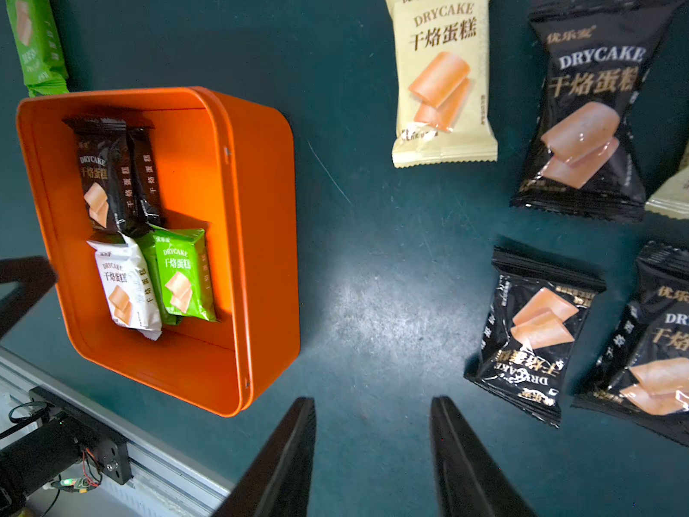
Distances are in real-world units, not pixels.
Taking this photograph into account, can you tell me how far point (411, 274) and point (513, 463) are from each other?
0.133 m

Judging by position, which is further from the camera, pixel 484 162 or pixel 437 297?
pixel 437 297

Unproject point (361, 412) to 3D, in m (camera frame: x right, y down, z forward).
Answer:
(0.014, 0.112, 0.227)

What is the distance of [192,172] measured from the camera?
240 millimetres

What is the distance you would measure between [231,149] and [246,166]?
0.038 ft

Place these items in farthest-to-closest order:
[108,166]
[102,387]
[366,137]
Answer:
[102,387]
[108,166]
[366,137]

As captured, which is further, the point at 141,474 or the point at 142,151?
the point at 141,474

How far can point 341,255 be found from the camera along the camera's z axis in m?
0.203

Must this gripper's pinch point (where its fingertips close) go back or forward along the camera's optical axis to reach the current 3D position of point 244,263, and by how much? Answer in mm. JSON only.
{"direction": "forward", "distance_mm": 74}

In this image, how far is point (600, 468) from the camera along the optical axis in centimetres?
16.3

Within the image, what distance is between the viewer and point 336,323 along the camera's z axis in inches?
8.61

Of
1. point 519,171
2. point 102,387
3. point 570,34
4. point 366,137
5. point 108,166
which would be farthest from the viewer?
point 102,387

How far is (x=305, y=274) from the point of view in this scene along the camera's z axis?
22.0cm

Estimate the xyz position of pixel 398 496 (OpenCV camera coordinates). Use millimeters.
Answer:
(44, 177, 231)

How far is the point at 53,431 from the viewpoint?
1.312 feet

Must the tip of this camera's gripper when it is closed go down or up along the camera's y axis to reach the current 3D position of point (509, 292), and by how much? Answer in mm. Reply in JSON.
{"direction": "up", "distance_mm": 33}

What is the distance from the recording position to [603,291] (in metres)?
0.135

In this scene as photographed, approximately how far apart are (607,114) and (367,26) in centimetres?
12.8

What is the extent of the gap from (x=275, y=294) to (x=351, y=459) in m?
0.150

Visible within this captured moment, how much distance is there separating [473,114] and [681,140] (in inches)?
3.50

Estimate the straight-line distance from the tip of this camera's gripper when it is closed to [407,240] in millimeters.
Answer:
109

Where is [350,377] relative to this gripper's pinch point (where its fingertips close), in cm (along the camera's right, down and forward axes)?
(-0.5, 3.6, 13.0)

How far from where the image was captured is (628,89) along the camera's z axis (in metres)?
0.104

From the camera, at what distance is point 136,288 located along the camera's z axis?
0.246 metres

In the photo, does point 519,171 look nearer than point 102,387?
Yes

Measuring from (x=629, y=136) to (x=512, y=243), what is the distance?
6.4 cm

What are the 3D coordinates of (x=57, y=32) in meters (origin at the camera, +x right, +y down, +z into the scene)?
(-0.252, -0.185, 0.267)
